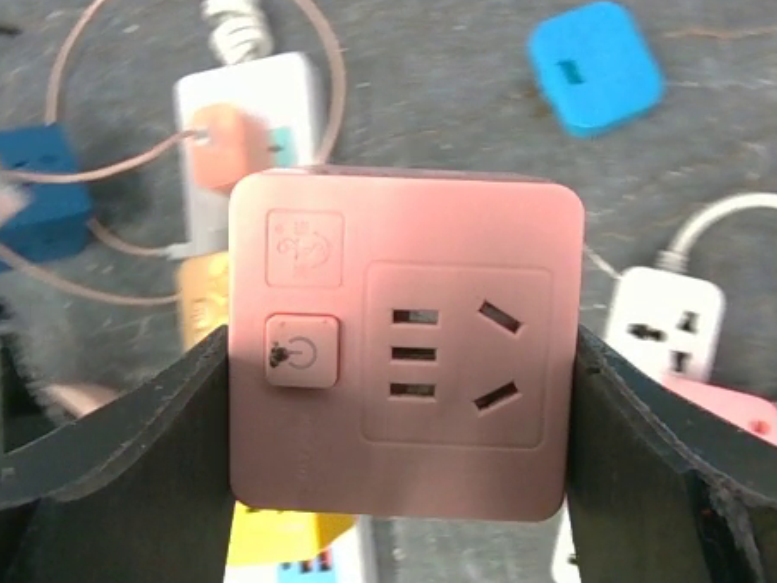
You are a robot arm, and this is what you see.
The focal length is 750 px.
Q1. In this image, is the blue plug located at (599, 76) narrower than 10 centimetres? (Y/N)
A1. Y

Q2. For the blue plug located at (599, 76) and the yellow cube socket located at (275, 535), which is farther from the camera?
A2. the blue plug

Q3. What's the straight distance from the yellow cube socket located at (275, 535) over to the blue plug located at (599, 76), in cm?
A3. 27.2 centimetres

